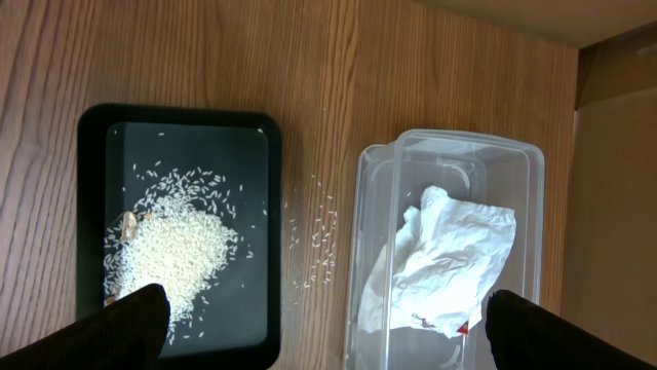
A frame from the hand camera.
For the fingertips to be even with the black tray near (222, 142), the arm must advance 29 cm.
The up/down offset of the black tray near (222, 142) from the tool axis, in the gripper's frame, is 5 cm down.
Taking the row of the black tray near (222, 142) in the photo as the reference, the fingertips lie below it.
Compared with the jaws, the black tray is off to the left.
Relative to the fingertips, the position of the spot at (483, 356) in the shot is lower.
